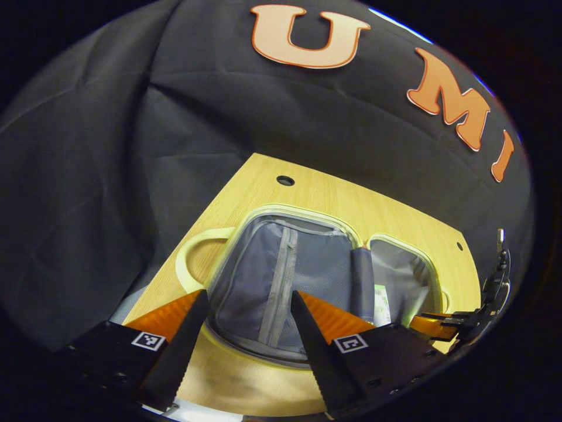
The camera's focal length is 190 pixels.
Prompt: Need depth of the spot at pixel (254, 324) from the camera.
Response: approx. 22.9 centimeters

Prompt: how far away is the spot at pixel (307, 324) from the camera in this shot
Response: approx. 9.6 centimeters

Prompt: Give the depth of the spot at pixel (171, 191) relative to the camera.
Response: approx. 76.2 centimeters

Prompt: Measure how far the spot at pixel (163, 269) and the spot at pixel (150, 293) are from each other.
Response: approx. 5.5 centimeters

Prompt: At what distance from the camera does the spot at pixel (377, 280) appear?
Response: approx. 37.9 centimeters

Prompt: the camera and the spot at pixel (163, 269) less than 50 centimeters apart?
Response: yes

